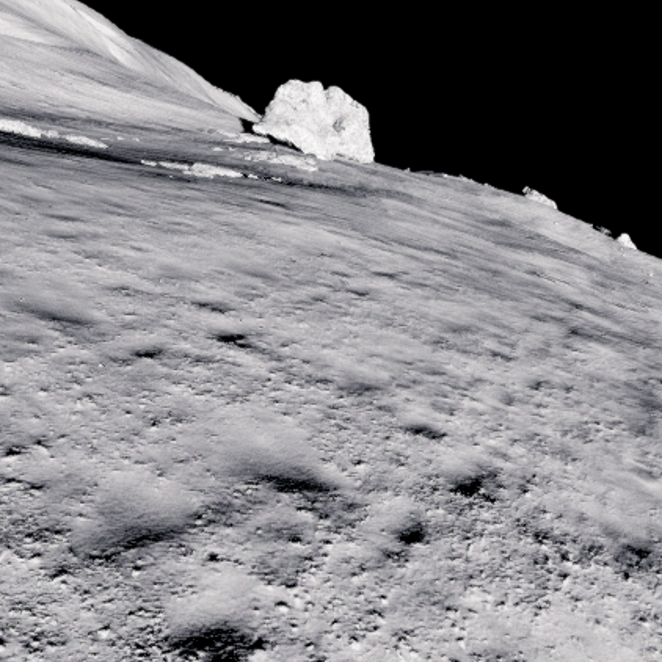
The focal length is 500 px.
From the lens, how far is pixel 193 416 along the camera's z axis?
5.88 metres

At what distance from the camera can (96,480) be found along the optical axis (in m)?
4.61

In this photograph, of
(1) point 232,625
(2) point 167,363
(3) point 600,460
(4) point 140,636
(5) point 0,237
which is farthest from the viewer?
(5) point 0,237

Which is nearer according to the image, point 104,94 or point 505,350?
point 505,350

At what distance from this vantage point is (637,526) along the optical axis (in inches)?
256

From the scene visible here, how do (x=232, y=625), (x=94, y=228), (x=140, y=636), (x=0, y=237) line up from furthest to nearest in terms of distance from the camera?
(x=94, y=228) > (x=0, y=237) > (x=232, y=625) > (x=140, y=636)

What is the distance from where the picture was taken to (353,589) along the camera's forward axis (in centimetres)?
436

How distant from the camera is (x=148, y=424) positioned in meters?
5.52

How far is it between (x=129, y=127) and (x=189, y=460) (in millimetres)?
36661

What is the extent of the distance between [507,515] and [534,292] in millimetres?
12579

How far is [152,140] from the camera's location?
109 feet

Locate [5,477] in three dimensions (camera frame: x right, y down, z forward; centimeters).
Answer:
(-283, 129, 436)

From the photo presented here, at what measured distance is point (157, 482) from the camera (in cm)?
480

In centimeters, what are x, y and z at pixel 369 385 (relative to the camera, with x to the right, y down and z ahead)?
(60, 86, 772)

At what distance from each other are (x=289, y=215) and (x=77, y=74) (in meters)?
45.5

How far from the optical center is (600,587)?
5.29 metres

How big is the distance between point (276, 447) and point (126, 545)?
205cm

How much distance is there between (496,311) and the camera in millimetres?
13217

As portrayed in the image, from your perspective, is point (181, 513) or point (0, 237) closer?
point (181, 513)

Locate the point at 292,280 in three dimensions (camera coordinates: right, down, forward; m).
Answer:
(-0.80, -1.05, 10.76)

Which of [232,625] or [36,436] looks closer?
[232,625]

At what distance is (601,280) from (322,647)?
80.9 feet

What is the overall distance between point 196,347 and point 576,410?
6.94 m
